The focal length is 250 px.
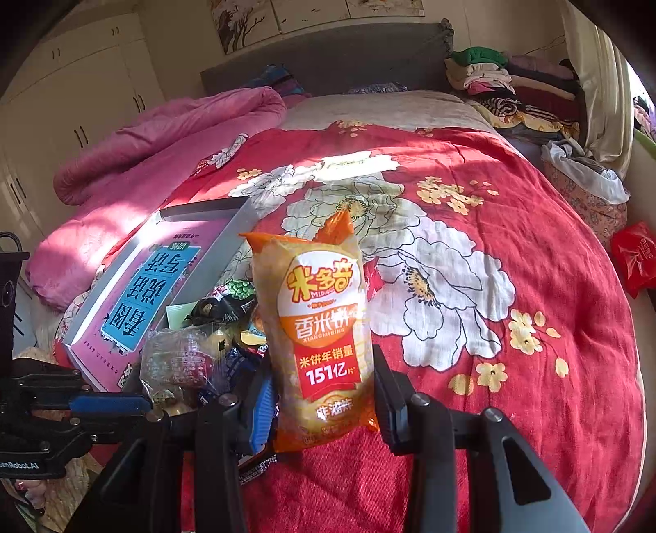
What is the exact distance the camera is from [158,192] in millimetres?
466

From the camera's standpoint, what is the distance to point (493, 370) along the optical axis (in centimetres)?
13.4

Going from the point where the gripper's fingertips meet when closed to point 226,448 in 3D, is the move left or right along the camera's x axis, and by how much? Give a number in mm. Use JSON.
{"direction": "left", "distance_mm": 28}

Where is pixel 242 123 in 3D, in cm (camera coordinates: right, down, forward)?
(-28.2, -55.4, 68.9)

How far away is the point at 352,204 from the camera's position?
29.7cm

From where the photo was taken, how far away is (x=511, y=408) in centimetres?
11.2

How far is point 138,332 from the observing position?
9.15 inches

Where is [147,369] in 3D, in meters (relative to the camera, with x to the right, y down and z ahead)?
(-0.119, 0.055, 0.131)

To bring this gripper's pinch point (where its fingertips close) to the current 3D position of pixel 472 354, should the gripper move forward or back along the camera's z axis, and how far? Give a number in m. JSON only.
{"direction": "forward", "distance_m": 0.020}

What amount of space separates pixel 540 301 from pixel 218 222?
403mm

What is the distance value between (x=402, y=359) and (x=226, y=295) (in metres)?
0.14

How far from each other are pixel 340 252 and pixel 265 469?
13.6cm

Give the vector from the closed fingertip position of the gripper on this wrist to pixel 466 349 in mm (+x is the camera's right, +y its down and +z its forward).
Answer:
(99, 8, 24)

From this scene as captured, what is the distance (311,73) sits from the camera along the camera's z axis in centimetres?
142.0

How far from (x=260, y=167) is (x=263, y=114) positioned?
1.663 ft

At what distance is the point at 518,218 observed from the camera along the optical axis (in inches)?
8.53

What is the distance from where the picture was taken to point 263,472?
0.12 metres

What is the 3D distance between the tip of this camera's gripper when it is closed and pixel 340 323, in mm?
45

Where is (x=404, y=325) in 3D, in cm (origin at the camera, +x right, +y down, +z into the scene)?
(5.8, 2.8, 17.6)

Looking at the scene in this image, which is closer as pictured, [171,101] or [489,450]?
[489,450]

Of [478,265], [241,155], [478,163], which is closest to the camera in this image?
[478,265]

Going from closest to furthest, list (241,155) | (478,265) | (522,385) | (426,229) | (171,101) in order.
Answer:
(522,385) < (478,265) < (426,229) < (241,155) < (171,101)

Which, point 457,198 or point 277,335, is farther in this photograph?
point 457,198

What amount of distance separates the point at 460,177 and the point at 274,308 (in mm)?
352

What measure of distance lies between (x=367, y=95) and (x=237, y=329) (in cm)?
159.3

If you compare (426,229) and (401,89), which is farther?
(401,89)

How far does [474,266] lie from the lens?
185 millimetres
